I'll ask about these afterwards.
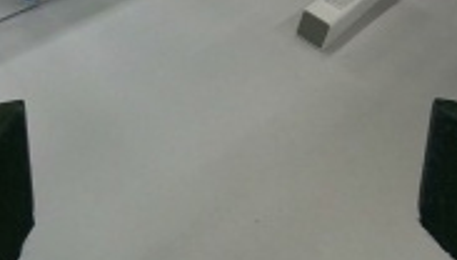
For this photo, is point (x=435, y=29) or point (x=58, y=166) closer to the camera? Point (x=58, y=166)
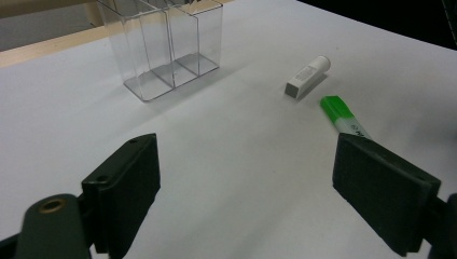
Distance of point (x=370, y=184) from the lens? 3.1 inches
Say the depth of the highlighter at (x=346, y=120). 10.3 inches
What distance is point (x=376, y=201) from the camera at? 3.0 inches
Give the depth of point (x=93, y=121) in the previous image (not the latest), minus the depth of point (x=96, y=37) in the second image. -7.4 inches
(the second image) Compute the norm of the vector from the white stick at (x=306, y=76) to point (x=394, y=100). 5.0 inches
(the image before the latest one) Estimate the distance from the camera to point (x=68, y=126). 9.4 inches
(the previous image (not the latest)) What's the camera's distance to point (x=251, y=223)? 8.9 inches
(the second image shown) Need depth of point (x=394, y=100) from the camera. 12.5 inches
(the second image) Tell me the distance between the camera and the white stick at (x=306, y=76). 12.1 inches
